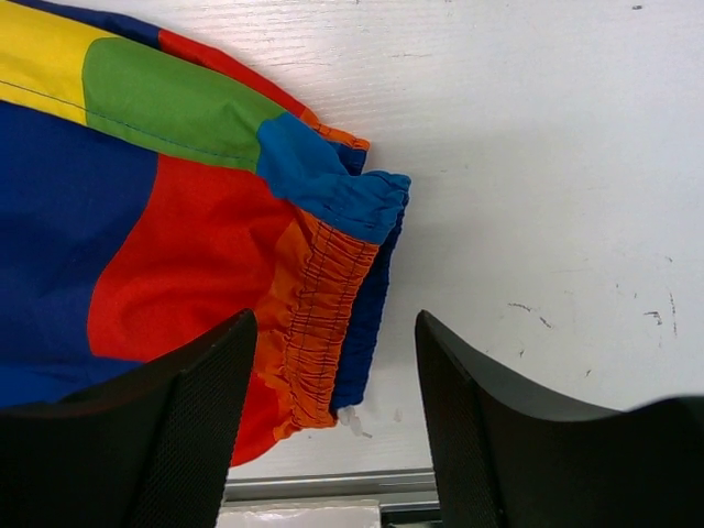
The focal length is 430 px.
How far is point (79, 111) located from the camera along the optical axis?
0.518 ft

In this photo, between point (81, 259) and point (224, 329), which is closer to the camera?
point (224, 329)

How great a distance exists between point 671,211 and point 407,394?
7.62 inches

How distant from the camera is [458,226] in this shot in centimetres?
24.1

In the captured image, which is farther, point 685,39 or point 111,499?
point 685,39

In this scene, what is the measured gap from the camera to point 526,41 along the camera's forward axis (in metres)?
0.199

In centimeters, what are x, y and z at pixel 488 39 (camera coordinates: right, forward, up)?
(6.4, 19.9, 10.8)

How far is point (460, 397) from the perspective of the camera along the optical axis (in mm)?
92

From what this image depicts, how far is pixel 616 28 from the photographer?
197mm

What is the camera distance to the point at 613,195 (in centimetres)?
23.3

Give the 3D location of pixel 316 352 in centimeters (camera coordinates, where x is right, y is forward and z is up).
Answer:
(-1.7, 20.4, -3.9)

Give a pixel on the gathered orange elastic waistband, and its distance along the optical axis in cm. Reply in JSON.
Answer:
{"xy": [320, 319], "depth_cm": 19.6}

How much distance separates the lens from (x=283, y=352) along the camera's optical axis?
0.209 m

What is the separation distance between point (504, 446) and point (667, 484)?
0.099 feet

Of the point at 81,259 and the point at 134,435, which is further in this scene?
the point at 81,259

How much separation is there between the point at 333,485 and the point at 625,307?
0.251 m

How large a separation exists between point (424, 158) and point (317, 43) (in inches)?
3.00

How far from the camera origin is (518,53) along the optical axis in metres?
0.202
